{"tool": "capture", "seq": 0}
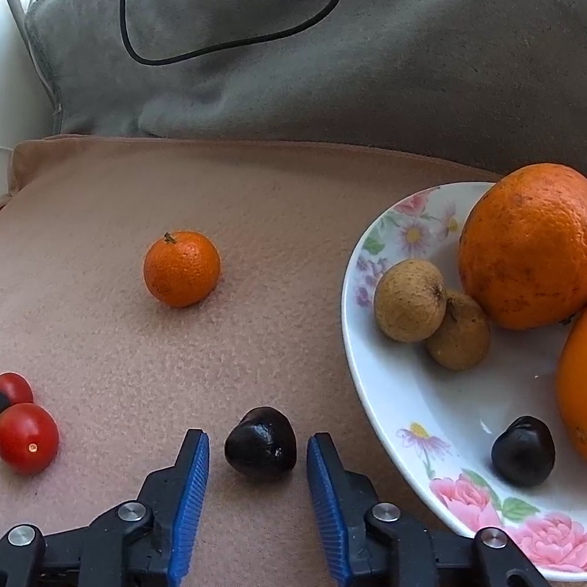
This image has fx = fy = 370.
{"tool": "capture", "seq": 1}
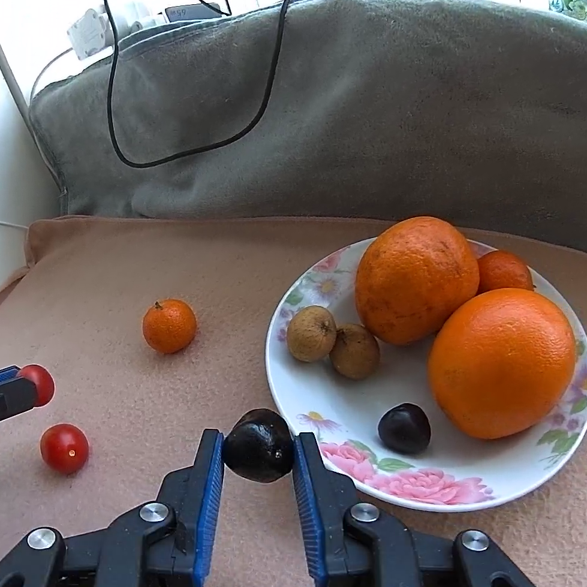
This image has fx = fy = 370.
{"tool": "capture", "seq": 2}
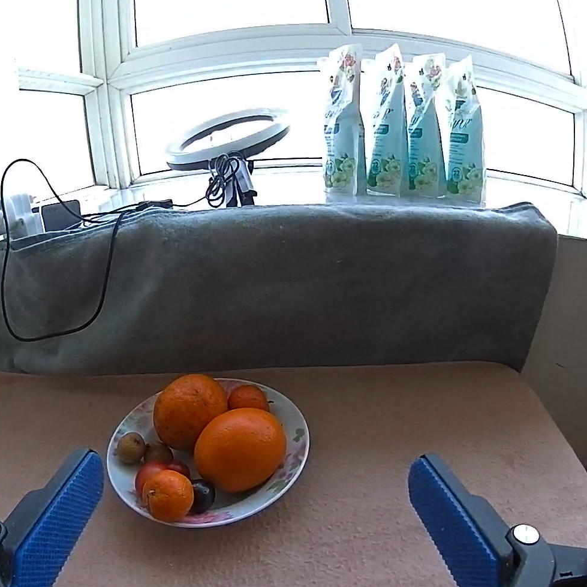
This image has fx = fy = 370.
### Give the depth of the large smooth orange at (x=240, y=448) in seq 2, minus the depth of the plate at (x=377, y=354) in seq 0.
153 mm

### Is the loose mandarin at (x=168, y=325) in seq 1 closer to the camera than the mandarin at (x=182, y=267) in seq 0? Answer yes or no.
no

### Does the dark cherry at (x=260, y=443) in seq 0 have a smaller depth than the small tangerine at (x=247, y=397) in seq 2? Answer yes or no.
yes

